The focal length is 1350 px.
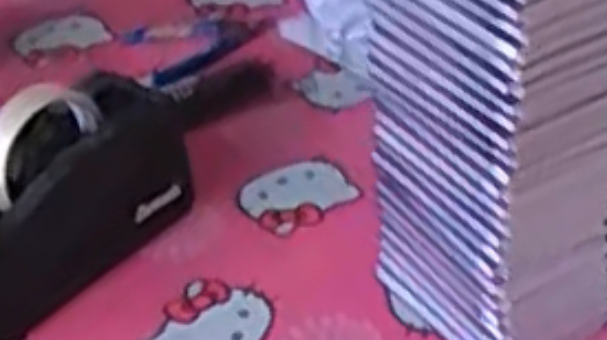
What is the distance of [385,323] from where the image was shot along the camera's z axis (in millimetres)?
860

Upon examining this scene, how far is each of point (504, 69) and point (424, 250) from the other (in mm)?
174

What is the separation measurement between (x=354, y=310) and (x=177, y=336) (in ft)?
0.366

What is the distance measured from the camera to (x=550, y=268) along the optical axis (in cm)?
78.6

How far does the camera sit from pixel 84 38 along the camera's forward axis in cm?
122.1

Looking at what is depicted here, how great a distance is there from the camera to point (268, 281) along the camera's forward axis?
0.914 m

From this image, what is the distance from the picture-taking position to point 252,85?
43.71 inches

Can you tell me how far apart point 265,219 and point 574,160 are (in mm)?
282

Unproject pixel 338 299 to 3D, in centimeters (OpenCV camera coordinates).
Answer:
(2.3, 8.4, 88.6)

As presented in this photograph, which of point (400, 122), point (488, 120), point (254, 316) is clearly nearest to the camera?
point (488, 120)

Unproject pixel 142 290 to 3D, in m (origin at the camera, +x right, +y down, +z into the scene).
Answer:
(-0.104, 0.078, 0.907)

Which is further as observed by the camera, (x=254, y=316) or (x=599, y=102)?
(x=254, y=316)

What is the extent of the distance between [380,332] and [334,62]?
338mm

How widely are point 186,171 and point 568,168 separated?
0.312m

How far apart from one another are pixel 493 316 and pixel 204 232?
0.825ft

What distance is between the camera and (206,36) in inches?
47.18

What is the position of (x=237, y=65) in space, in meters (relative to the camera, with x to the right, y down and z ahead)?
(-0.055, -0.088, 1.144)

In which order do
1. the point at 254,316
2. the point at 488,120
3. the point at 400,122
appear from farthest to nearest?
the point at 254,316
the point at 400,122
the point at 488,120

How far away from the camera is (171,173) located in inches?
37.36

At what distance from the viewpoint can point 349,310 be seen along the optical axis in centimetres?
87.2

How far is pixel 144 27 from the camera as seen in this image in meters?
1.214

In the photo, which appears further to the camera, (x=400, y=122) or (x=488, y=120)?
(x=400, y=122)

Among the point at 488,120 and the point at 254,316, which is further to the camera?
the point at 254,316
